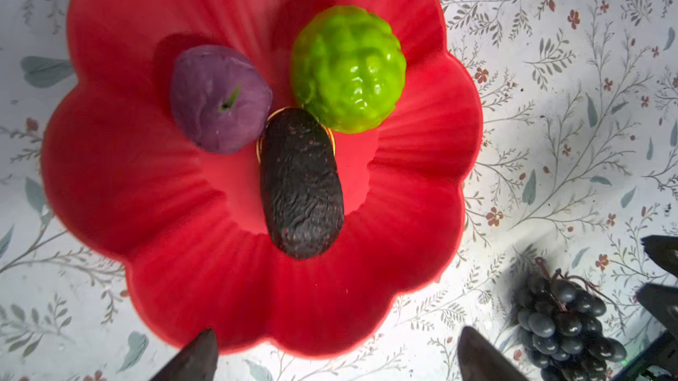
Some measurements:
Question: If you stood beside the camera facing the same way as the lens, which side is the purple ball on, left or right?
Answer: left

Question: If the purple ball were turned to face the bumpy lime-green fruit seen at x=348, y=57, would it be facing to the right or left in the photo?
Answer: right

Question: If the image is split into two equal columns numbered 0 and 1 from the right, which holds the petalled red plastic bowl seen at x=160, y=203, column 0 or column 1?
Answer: column 1

